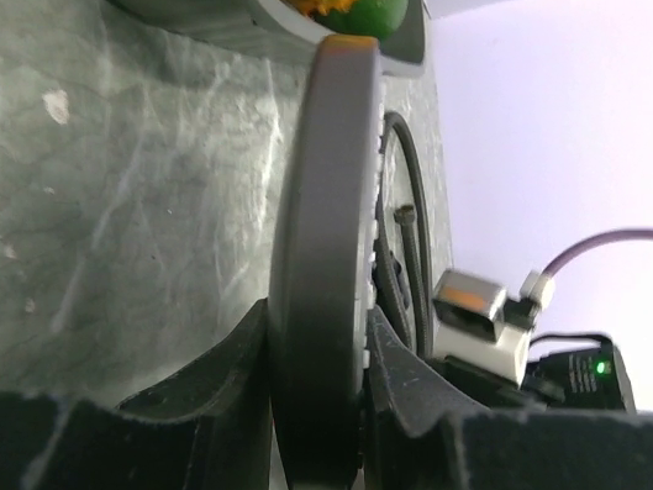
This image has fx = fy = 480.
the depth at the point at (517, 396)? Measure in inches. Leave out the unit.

11.0

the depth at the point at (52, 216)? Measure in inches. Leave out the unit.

5.8

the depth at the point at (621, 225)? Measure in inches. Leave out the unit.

31.4

